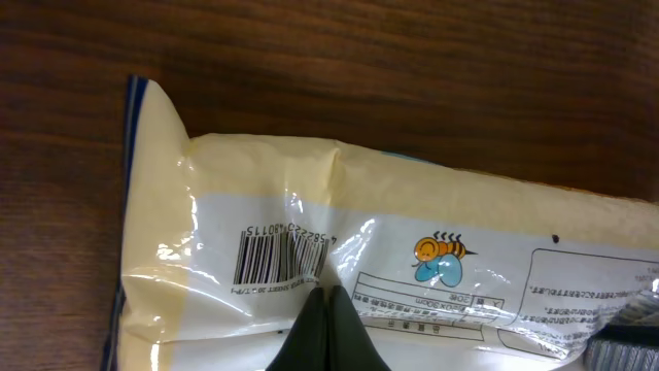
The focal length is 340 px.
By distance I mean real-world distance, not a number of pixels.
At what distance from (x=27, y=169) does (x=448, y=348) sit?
13.7 cm

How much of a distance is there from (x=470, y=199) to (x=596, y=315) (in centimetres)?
6.5

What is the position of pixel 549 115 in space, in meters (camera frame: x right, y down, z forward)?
(0.081, -0.026, 0.122)

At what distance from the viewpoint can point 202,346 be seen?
0.317 ft

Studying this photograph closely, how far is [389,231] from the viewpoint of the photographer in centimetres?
9.5

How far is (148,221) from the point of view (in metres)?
0.087

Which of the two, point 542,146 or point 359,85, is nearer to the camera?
point 359,85

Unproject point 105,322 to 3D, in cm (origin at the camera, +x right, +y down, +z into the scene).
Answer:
(-7.1, 4.3, 10.5)

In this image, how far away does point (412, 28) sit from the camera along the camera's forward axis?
104 millimetres

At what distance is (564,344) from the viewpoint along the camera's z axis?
11.6 cm

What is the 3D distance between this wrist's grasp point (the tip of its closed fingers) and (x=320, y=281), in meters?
0.006

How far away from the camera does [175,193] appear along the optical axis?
0.087 metres

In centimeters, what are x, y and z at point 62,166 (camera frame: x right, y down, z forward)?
(-7.4, -0.5, 9.2)

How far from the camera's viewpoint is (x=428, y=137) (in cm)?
11.4

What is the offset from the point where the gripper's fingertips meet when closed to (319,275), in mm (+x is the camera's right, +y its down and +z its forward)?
(-2, -8, 0)

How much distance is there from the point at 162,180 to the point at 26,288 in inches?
2.20

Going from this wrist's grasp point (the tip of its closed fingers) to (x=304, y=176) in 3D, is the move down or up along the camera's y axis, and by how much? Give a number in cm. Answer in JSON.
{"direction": "up", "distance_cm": 3.6}

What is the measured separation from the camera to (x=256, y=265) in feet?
0.301

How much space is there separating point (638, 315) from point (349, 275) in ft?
0.349

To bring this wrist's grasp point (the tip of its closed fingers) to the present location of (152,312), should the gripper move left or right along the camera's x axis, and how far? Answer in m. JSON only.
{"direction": "left", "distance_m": 0.048}

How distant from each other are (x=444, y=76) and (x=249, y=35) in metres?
0.063

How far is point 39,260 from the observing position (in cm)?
9.6

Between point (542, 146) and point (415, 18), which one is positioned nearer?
point (415, 18)

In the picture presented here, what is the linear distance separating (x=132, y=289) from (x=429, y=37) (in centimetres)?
11.5
